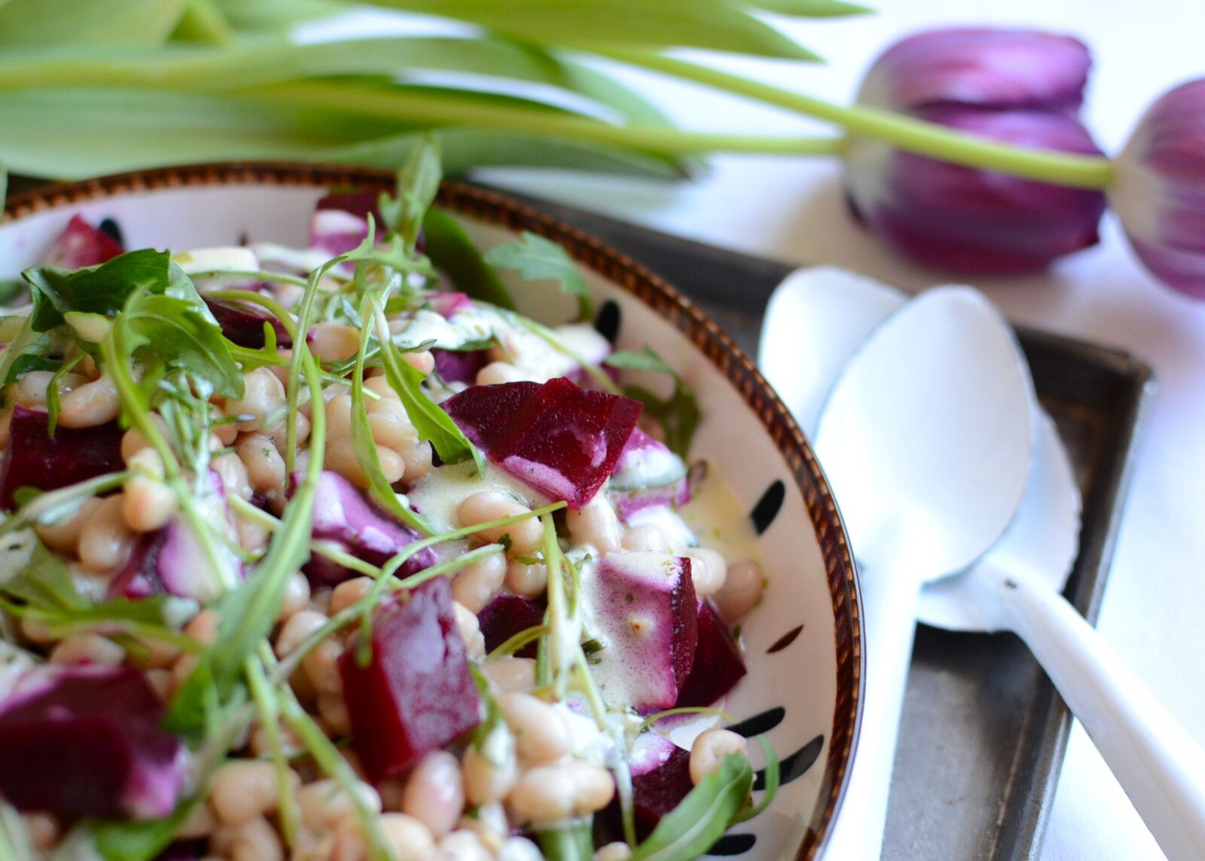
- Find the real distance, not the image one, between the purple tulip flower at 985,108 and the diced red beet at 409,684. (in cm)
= 17
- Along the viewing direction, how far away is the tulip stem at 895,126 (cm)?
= 30
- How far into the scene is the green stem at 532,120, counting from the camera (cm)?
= 30
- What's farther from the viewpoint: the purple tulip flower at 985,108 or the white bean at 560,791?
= purple tulip flower
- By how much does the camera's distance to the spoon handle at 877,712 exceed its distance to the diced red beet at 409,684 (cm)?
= 4
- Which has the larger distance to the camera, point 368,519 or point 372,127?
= point 372,127
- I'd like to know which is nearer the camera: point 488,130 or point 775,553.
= point 775,553
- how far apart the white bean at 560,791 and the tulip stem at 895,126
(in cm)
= 15
